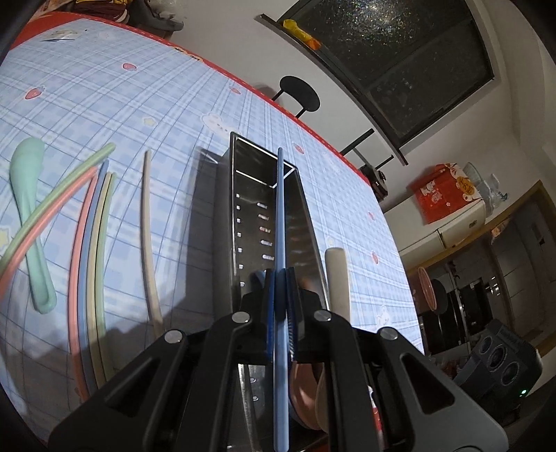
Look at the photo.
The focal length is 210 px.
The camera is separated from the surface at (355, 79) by 1.13 metres.
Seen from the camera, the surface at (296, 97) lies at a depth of 0.96 metres.
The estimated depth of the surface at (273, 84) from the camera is 1.05 metres.
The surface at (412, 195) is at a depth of 1.67 metres.
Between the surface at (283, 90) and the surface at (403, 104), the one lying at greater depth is the surface at (403, 104).
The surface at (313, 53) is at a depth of 0.89 metres.
